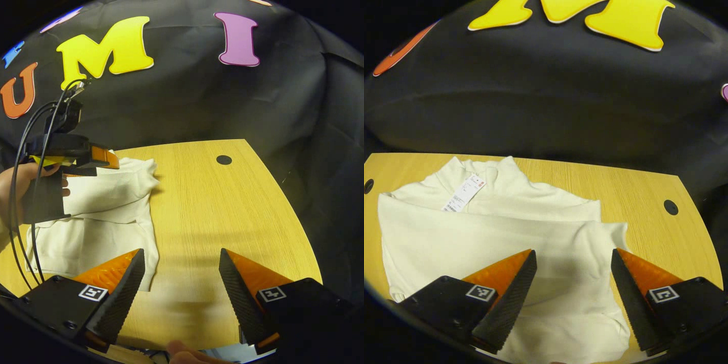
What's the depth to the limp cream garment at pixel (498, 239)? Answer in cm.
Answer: 23.9
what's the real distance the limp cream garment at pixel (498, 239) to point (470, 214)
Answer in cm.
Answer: 7.8
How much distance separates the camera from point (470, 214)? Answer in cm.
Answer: 27.0
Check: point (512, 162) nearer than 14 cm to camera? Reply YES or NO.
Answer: NO
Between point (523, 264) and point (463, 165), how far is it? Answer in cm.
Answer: 31.2
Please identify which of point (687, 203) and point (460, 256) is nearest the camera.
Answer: point (460, 256)
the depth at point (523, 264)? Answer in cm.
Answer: 11.7
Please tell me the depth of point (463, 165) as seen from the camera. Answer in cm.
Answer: 34.7
